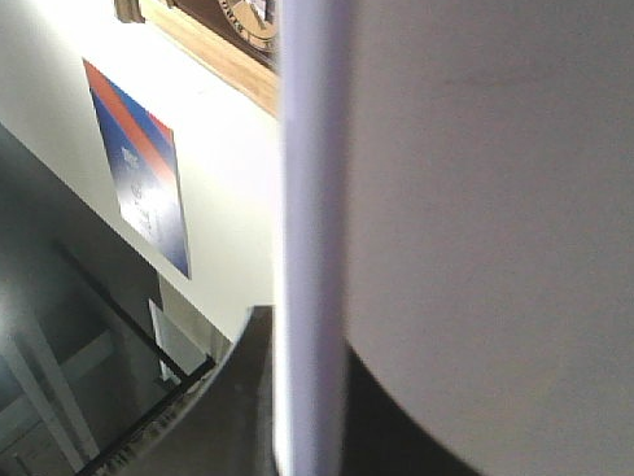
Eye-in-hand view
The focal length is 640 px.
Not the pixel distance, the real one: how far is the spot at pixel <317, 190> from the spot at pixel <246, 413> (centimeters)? The distance is about 3.2 cm.
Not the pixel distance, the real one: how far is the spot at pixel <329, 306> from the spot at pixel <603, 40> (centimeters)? The distance is about 27.3 cm.
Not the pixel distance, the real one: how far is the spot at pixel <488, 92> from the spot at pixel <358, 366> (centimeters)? The distance is about 28.2 cm.
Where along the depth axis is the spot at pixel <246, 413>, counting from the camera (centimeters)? It's roughly 8.2 cm from the lens.
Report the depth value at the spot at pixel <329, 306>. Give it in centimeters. The camera is 9.2 cm from the spot at pixel <329, 306>.
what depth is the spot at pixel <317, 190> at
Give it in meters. It's 0.066 m away.
